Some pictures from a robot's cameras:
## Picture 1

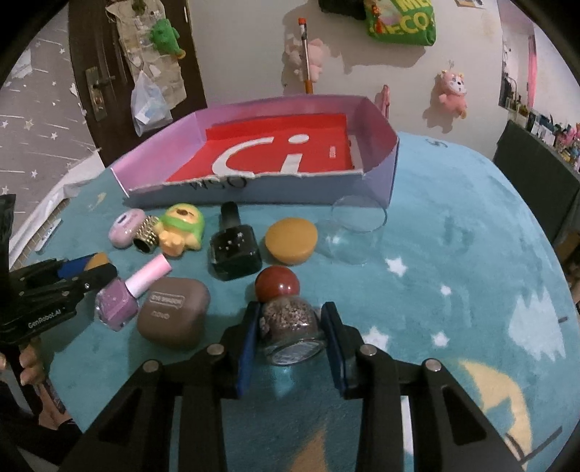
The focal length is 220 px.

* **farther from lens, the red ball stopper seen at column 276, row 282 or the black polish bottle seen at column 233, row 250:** the black polish bottle
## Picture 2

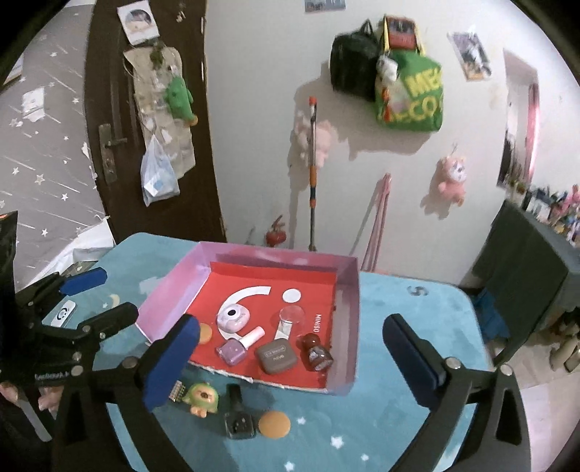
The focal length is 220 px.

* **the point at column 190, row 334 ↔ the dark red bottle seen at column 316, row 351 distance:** 0.218 m
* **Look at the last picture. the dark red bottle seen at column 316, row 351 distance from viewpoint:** 0.273 m
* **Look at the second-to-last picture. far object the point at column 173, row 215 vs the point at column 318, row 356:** the point at column 173, row 215
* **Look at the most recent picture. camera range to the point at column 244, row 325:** 0.331 m
